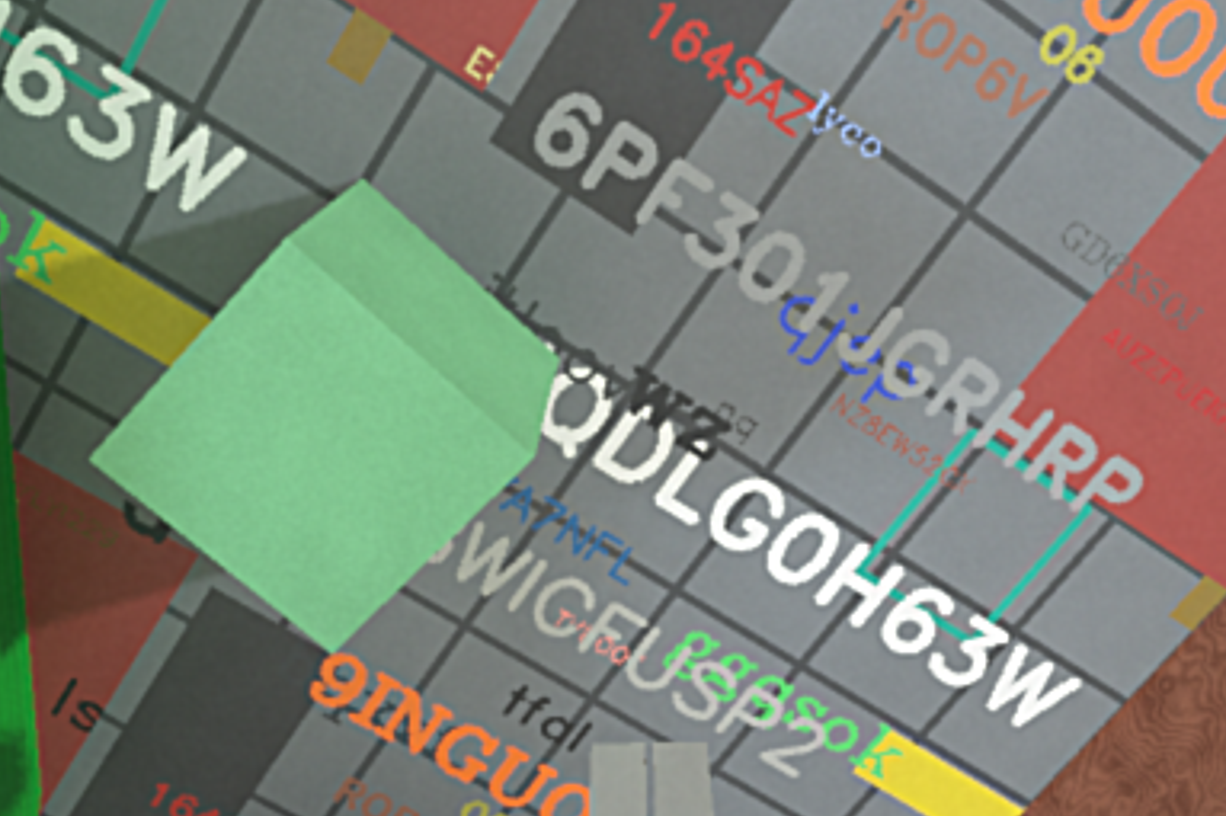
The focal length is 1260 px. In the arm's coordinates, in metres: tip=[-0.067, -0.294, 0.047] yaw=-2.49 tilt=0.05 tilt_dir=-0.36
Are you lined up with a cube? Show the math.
Cube: at (337, 417)
Spot straight below the gripper: (654, 548)
Offset right in the image: about -0.041 m
Offset up in the image: about 0.042 m
Image right, in the arm's axes = (cos(yaw), sin(yaw)) = (cos(-2.49), sin(-2.49)) = (-0.795, -0.606)
Image up, in the arm's axes = (-sin(yaw), cos(yaw)) = (0.606, -0.795)
Move = offset right * image right + offset up * image up = -0.041 * (-0.795, -0.606) + 0.042 * (0.606, -0.795) = (0.058, -0.009) m
Target = tip + move = (-0.067, -0.294) + (0.058, -0.009) = (-0.009, -0.303) m
Distance to move = sqrt(0.058^2 + (-0.009)^2) = 0.059 m
Lined up (within 0.02 m)? 0.059 >= 0.02, so no
